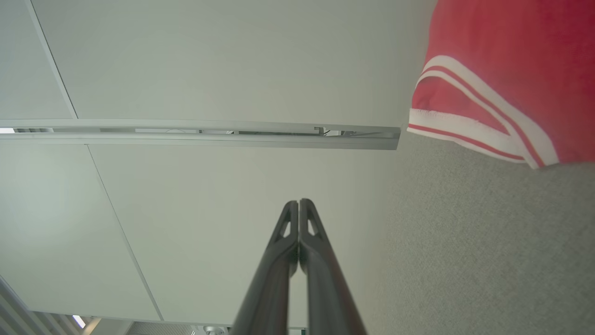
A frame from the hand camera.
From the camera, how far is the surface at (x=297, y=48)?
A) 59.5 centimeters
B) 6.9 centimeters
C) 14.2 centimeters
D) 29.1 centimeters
A
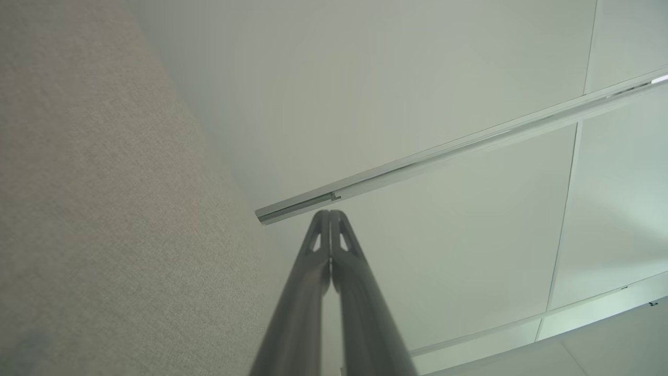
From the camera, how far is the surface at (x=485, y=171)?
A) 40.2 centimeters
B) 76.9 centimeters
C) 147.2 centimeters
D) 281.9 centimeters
B
